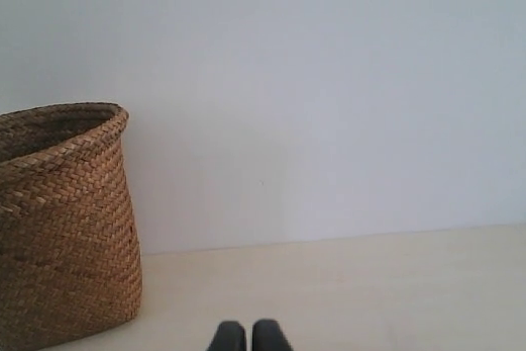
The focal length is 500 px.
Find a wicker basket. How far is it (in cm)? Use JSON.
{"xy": [38, 228], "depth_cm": 50.4}
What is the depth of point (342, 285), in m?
0.642
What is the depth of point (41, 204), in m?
0.493
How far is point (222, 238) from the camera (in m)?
0.763
